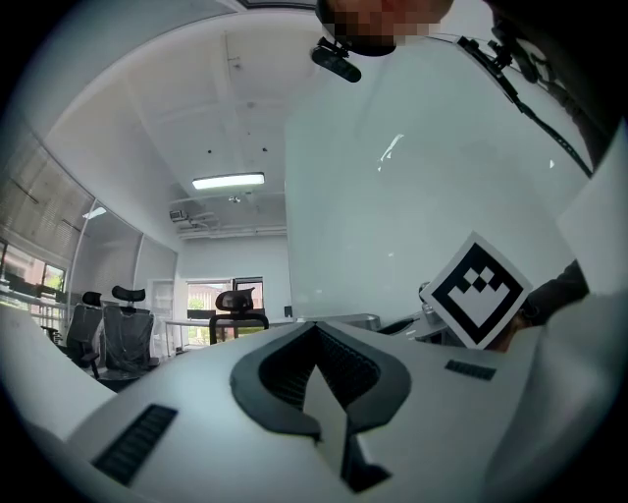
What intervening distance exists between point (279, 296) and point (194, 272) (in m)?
2.37

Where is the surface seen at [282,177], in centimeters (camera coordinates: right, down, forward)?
(-72.5, -167.5, 311.9)

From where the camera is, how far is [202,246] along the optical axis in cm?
355.2

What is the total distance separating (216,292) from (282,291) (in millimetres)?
1773

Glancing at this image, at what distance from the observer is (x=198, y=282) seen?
330.7cm

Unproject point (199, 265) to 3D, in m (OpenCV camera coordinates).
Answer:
(-3.055, 0.391, 3.382)

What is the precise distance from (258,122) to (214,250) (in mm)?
3247

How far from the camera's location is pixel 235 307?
1025 mm

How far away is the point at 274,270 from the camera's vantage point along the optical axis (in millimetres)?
3791

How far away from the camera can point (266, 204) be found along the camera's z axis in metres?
3.95

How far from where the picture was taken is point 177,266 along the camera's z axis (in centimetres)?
303.1

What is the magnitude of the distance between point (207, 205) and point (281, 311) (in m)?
3.50

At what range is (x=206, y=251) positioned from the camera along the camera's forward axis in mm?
3545

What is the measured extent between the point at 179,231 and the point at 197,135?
2583mm

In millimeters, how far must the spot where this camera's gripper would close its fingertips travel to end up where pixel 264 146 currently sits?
3165

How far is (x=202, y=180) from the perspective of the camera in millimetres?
1950

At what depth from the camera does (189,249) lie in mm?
3422

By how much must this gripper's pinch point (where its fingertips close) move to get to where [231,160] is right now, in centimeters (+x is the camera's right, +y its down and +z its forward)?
(-168.6, -188.6, 238.8)

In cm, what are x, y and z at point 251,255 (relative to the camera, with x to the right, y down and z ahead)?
(-167.2, 12.9, 379.6)

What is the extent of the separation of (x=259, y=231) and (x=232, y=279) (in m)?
1.45
